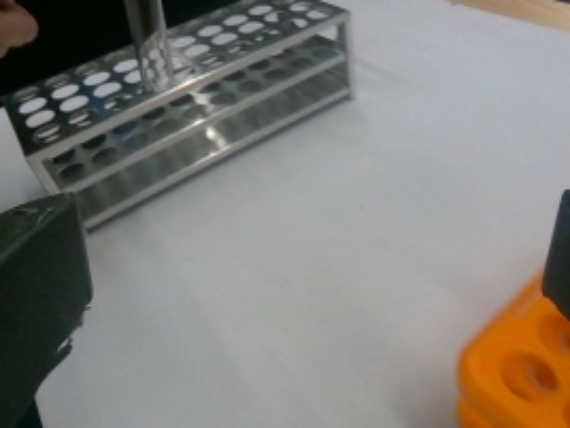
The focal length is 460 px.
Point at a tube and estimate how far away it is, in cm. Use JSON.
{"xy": [145, 13], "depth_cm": 29.7}
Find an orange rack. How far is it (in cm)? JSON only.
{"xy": [566, 412], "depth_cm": 14.7}
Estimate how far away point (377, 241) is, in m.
0.27
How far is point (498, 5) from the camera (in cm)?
52.0
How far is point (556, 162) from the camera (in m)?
0.30
